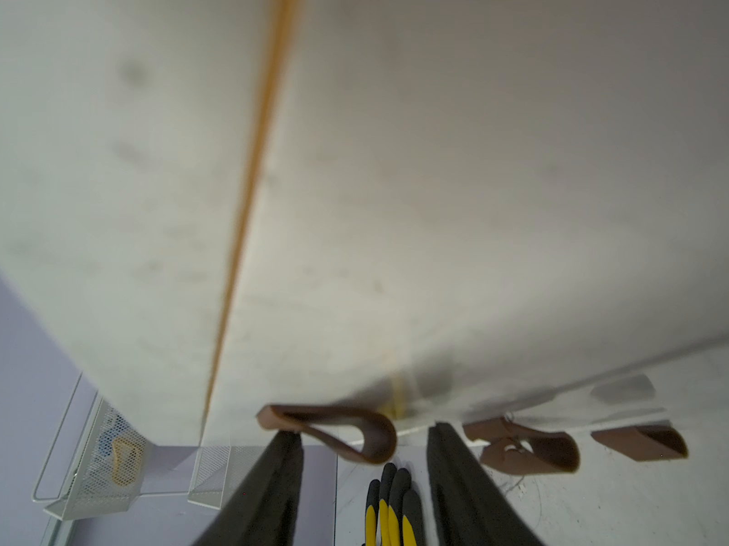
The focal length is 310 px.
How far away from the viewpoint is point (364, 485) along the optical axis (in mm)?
458

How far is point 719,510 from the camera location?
14.9 centimetres

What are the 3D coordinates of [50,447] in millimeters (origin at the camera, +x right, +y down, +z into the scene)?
(-477, 247, 465)

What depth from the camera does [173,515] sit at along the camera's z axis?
500 mm

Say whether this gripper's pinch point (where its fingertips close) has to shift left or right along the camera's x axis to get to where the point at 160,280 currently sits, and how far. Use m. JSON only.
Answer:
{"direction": "left", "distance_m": 0.030}

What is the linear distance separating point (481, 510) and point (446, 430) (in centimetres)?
2.5

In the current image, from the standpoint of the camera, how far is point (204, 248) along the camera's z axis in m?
0.042

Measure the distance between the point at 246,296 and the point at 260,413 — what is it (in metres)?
0.061

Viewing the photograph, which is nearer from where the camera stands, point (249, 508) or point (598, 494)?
point (249, 508)

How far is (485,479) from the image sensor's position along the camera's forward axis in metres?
0.072

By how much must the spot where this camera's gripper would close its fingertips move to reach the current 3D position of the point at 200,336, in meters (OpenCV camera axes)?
(-0.031, -0.038, -0.039)

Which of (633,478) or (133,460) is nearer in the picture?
(633,478)

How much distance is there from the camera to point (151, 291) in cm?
4.7

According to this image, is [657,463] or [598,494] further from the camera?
[598,494]

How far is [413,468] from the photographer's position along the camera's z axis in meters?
0.364

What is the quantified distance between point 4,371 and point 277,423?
685 millimetres

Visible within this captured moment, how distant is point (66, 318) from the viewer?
0.052 metres

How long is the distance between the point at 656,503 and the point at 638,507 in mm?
11

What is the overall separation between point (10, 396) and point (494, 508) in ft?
2.391

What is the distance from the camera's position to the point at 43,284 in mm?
46

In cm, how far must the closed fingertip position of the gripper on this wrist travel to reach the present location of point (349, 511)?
49.5

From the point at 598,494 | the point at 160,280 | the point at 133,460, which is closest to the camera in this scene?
the point at 160,280

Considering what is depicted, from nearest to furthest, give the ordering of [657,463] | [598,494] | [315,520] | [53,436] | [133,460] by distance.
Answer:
[657,463], [598,494], [133,460], [53,436], [315,520]

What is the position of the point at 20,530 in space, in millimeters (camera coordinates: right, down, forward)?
(-486, 340, 435)

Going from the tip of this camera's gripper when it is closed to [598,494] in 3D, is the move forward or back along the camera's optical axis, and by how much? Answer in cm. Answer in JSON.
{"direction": "forward", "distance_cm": 9.8}

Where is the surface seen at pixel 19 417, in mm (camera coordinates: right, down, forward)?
(-536, 209, 475)
